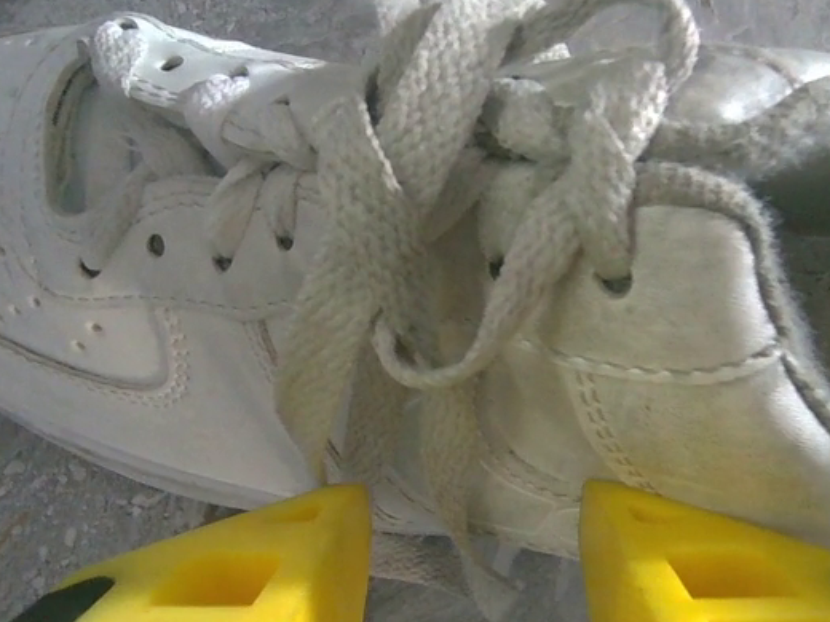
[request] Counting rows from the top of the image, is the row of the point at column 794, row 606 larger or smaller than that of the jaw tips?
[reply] larger
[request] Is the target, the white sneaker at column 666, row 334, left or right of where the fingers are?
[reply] right
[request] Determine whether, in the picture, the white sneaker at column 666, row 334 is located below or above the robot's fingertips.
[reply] above
